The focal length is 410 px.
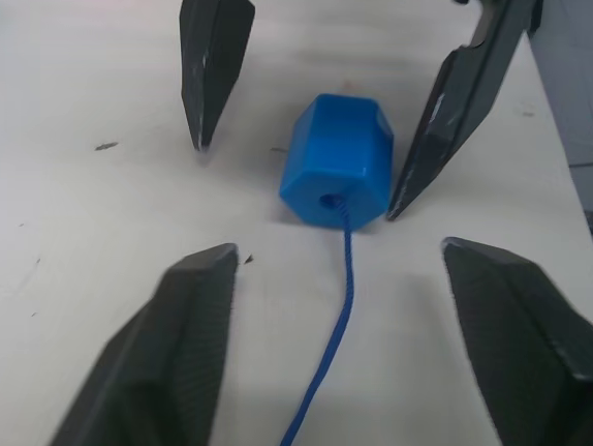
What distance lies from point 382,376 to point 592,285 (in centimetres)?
7.3

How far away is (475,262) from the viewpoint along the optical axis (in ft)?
0.269

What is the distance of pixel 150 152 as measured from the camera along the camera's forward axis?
0.498ft

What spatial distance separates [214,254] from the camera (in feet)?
0.288

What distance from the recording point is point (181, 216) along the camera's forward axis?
0.449 ft

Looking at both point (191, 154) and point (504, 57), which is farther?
point (191, 154)

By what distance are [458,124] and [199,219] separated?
3.35 inches

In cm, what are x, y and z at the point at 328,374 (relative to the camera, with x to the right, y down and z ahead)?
(0.8, 4.0, 10.8)

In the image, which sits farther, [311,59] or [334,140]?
[311,59]

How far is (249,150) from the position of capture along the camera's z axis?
0.150 metres

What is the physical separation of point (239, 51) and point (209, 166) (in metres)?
0.041

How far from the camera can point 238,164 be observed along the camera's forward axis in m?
0.147

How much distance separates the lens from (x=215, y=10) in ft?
0.396

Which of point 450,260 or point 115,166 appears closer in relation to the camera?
point 450,260

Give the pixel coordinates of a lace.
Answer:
[331,353]

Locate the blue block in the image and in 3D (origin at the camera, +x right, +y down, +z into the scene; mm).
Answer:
(338, 174), at (11, -13, 109)

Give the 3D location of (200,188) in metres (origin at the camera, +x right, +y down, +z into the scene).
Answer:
(-0.033, -0.012, 0.142)

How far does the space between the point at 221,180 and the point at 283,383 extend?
7.2 centimetres

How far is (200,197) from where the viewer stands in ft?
0.461
